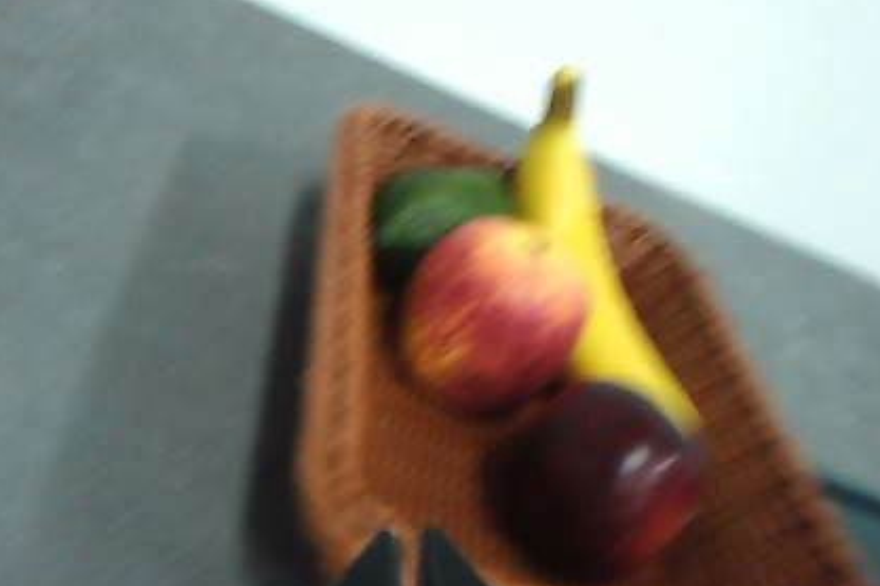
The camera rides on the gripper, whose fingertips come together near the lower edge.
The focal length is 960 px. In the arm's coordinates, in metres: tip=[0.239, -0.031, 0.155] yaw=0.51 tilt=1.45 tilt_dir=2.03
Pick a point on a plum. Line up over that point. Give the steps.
Plum: at (606, 481)
Spot straight below the gripper: below the picture
Offset right in the picture ≈ 0.095 m
Offset up in the picture ≈ 0.146 m
Picture right, in the arm's axes = (cos(yaw), sin(yaw)) = (cos(0.51), sin(0.51)) = (0.873, 0.488)
Picture up, in the arm's axes = (-sin(yaw), cos(yaw)) = (-0.488, 0.873)
Move = offset right × picture right + offset up × picture up = 0.095 × (0.873, 0.488) + 0.146 × (-0.488, 0.873) = (0.012, 0.174) m
Target = tip + move = (0.239, -0.031) + (0.012, 0.174) = (0.251, 0.143) m
Distance to move = √(0.012² + 0.174²) = 0.174 m
Lined up to begin with (within 0.02 m)? 0.174 ≥ 0.02, so no
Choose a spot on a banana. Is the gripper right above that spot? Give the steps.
Banana: at (589, 243)
Spot straight below the gripper: below the picture
Offset right in the picture ≈ 0.105 m
Offset up in the picture ≈ 0.298 m
Picture right, in the arm's axes = (cos(yaw), sin(yaw)) = (cos(0.51), sin(0.51)) = (0.873, 0.488)
Picture up, in the arm's axes = (-sin(yaw), cos(yaw)) = (-0.488, 0.873)
Move = offset right × picture right + offset up × picture up = 0.105 × (0.873, 0.488) + 0.298 × (-0.488, 0.873) = (-0.054, 0.311) m
Target = tip + move = (0.239, -0.031) + (-0.054, 0.311) = (0.185, 0.280) m
Distance to move = √((-0.054)² + 0.311²) = 0.316 m
Lined up (within 0.02 m)? 0.316 ≥ 0.02, so no
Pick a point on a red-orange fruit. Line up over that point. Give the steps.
Red-orange fruit: at (490, 313)
Spot straight below the gripper: below the picture
Offset right in the picture ≈ 0.054 m
Offset up in the picture ≈ 0.208 m
Picture right, in the arm's axes = (cos(yaw), sin(yaw)) = (cos(0.51), sin(0.51)) = (0.873, 0.488)
Picture up, in the arm's axes = (-sin(yaw), cos(yaw)) = (-0.488, 0.873)
Move = offset right × picture right + offset up × picture up = 0.054 × (0.873, 0.488) + 0.208 × (-0.488, 0.873) = (-0.054, 0.208) m
Target = tip + move = (0.239, -0.031) + (-0.054, 0.208) = (0.185, 0.177) m
Distance to move = √((-0.054)² + 0.208²) = 0.215 m
Lined up to begin with (within 0.02 m)? 0.215 ≥ 0.02, so no
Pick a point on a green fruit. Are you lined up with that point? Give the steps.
Green fruit: at (435, 209)
Spot straight below the gripper: below the picture
Offset right in the picture ≈ 0.033 m
Offset up in the picture ≈ 0.282 m
Picture right, in the arm's axes = (cos(yaw), sin(yaw)) = (cos(0.51), sin(0.51)) = (0.873, 0.488)
Picture up, in the arm's axes = (-sin(yaw), cos(yaw)) = (-0.488, 0.873)
Move = offset right × picture right + offset up × picture up = 0.033 × (0.873, 0.488) + 0.282 × (-0.488, 0.873) = (-0.109, 0.262) m
Target = tip + move = (0.239, -0.031) + (-0.109, 0.262) = (0.130, 0.231) m
Distance to move = √((-0.109)² + 0.262²) = 0.284 m
Lined up (within 0.02 m)? 0.284 ≥ 0.02, so no
